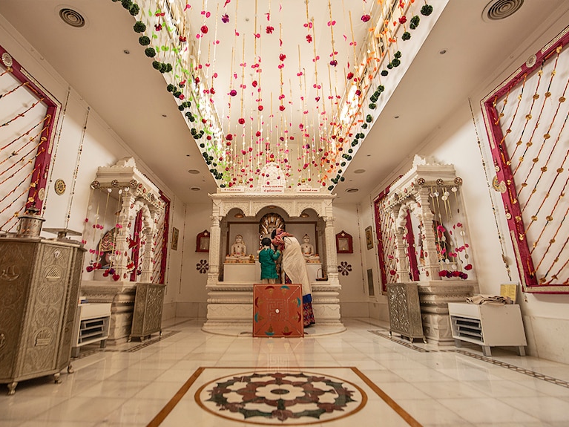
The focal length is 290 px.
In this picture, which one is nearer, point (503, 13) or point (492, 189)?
point (503, 13)

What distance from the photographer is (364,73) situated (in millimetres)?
5712

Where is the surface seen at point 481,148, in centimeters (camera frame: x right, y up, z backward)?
(300, 100, -442)

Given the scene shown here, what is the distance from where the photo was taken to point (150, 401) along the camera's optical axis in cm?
213

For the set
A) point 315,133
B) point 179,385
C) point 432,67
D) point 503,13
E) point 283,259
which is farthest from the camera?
point 315,133

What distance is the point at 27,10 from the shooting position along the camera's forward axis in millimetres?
3324

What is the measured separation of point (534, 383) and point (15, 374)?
429cm

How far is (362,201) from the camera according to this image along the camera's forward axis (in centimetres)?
959

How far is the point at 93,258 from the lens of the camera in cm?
511

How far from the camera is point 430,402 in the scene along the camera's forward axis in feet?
6.72

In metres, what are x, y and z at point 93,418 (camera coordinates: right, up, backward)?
(-1.19, -1.28, -1.85)

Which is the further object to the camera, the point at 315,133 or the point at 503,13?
the point at 315,133

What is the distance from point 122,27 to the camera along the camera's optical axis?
3522mm

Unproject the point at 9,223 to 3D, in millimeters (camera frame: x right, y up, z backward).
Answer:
(-3199, -121, -3468)

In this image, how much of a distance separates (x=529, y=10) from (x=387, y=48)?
1.70m

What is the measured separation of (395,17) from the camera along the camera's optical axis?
4390mm

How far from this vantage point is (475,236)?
4566mm

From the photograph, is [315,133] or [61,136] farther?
[315,133]

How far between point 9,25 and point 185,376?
4.43 m

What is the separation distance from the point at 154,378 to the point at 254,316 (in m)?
2.52

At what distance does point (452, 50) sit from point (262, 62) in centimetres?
406

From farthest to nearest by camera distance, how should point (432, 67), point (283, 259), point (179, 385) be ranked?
1. point (283, 259)
2. point (432, 67)
3. point (179, 385)

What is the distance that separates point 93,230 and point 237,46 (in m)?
4.55
